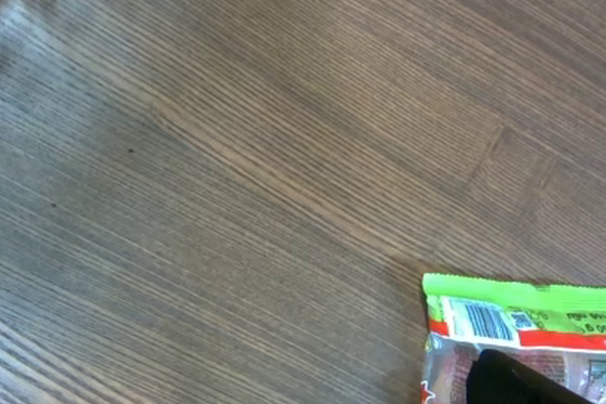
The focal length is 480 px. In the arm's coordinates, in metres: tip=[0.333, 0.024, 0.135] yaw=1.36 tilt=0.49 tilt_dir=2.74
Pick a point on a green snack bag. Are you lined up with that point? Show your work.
Green snack bag: at (575, 330)
Where the gripper would land: (198, 282)
Gap right in the picture ≈ 0.207 m
Gap up in the picture ≈ -0.026 m
Picture right, in the arm's axes = (cos(yaw), sin(yaw)) = (cos(1.36), sin(1.36)) = (0.209, 0.978)
Picture up, in the arm's axes = (-sin(yaw), cos(yaw)) = (-0.978, 0.209)
Move = gap right × picture right + gap up × picture up = 0.207 × (0.209, 0.978) + (-0.026) × (-0.978, 0.209) = (0.069, 0.197) m
Goal = tip + move = (0.333, 0.024) + (0.069, 0.197) = (0.402, 0.221) m
Length of the move = √(0.069² + 0.197²) = 0.209 m
Lined up (within 0.02 m)? 0.209 ≥ 0.02, so no
